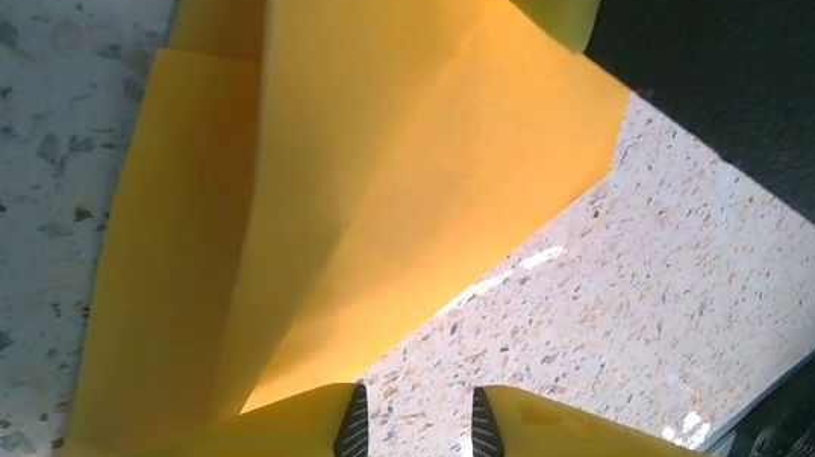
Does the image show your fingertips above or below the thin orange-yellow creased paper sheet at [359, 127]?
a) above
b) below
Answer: b)
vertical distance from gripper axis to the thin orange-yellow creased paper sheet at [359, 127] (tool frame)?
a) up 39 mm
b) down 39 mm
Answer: a)
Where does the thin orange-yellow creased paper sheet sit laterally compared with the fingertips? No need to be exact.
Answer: left 10 mm
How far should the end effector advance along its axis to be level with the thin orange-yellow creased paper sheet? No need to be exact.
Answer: 23 mm
